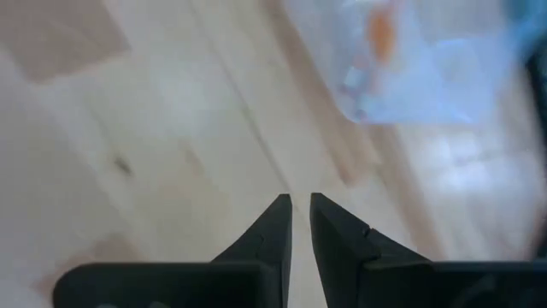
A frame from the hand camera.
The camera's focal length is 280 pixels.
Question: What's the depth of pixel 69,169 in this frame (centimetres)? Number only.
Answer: 12.6

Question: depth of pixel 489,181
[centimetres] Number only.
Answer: 32.5

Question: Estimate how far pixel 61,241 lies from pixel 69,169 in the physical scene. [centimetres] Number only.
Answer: 3.2

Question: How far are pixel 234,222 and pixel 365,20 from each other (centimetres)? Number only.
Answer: 18.6

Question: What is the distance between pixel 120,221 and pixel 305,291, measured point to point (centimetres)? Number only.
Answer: 12.7

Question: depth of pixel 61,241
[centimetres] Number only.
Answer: 12.4

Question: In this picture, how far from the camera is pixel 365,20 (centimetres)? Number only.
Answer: 22.3

